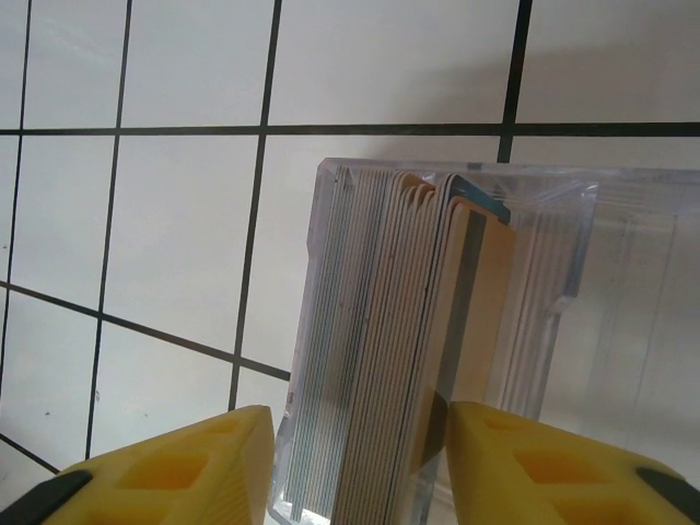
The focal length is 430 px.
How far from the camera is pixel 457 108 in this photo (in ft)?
0.47

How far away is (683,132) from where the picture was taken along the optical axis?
0.12 m

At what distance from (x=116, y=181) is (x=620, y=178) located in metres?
0.23

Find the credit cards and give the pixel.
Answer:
[405,361]

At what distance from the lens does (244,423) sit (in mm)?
80

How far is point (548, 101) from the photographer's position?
0.13 meters

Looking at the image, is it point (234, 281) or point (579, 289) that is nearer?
point (579, 289)

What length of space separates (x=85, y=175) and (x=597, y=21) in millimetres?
251

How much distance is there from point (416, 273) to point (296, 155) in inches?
3.92

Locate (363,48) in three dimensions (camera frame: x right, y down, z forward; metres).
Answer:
(0.005, -0.082, 0.161)

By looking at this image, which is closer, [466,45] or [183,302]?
[466,45]

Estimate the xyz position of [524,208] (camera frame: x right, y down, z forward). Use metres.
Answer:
(0.057, -0.019, 0.141)

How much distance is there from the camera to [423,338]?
9.2 centimetres

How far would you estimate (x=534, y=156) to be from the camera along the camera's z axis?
0.13m

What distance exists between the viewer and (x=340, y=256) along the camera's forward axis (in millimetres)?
105

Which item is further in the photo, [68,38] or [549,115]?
[68,38]

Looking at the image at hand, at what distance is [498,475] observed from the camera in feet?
0.21

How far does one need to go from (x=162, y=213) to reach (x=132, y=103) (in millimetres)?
63
